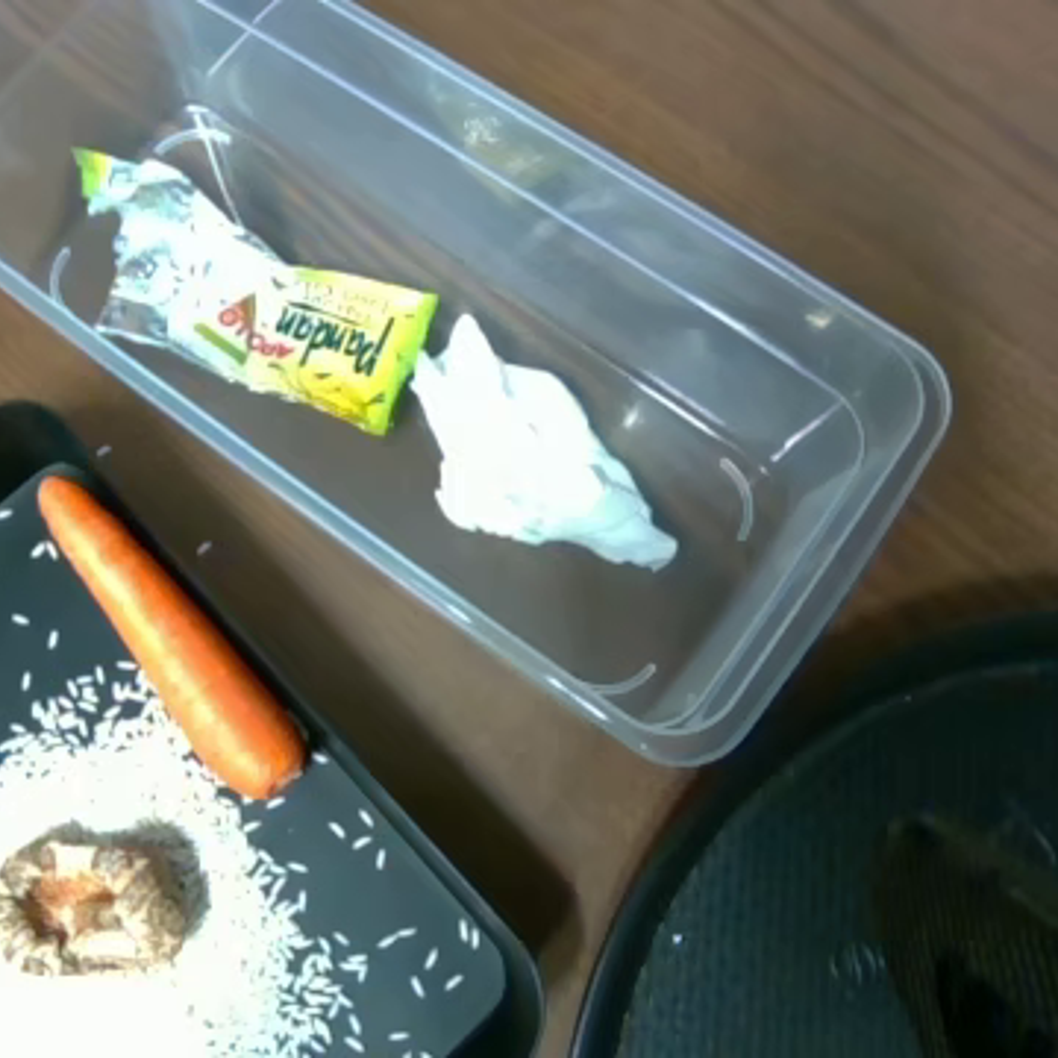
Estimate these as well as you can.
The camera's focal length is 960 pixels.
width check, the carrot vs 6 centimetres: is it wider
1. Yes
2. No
2.
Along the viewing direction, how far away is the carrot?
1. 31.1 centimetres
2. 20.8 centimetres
1.
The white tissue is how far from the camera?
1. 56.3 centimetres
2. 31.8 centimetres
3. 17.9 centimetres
2.
